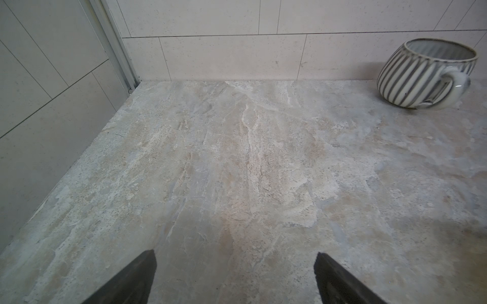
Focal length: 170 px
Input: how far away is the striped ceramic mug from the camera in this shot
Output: 25.4 cm
